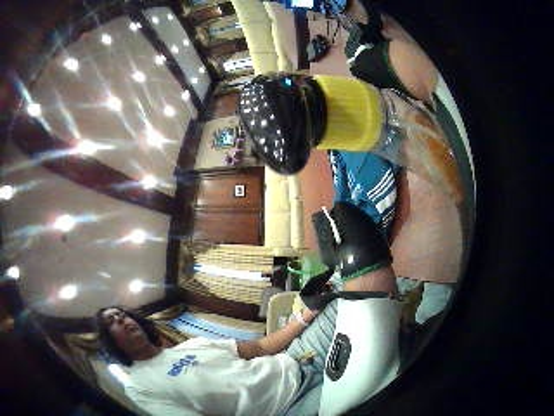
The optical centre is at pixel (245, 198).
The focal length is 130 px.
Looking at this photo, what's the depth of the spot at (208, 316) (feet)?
around 10.2 feet
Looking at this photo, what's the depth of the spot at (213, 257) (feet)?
around 12.4 feet
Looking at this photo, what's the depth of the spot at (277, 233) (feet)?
around 6.2 feet
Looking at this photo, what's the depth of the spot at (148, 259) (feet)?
around 11.1 feet
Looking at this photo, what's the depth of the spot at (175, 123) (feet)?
around 14.2 feet
